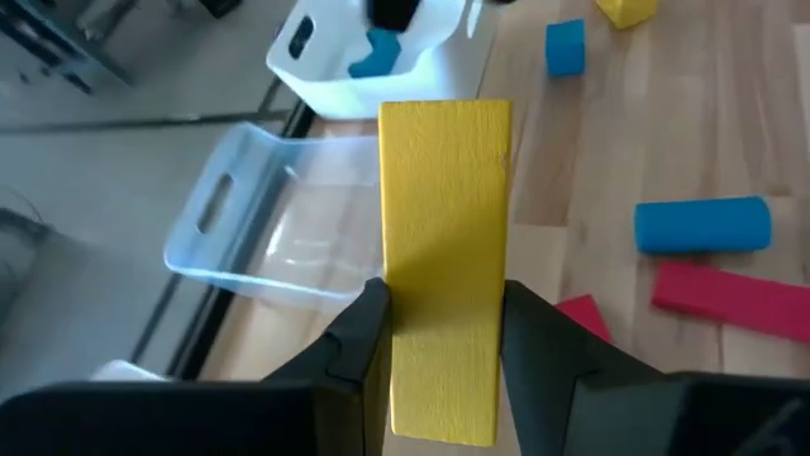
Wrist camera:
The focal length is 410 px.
(1) In a left-to-right mirrored copy of this picture, which half holds the small blue cube at pixel 566,32: left or right?
Solution: left
(2) Tap the blue block at pixel 724,223 on its left side, camera view. Does the blue block at pixel 724,223 end up closer or farther, relative to the red block at pixel 586,312?
Solution: farther
(3) If the robot must leave behind whichever item appears nearer the top of the photo, which of the red block at pixel 586,312 or the yellow block at pixel 446,147 does it take?
Solution: the red block
(4) Sorting the image centre and the blue block at pixel 724,223 by x descending, which comes first, the object or the centre?
Solution: the object
(5) Which way in the image would the red block at pixel 586,312 need to slide to cover the yellow block at pixel 446,147, right or left?
Solution: left
(6) If the lens is focused on the small blue cube at pixel 566,32, should I tell the photographer to turn the focus farther or nearer to sharpen the yellow block at pixel 446,147?
Solution: nearer
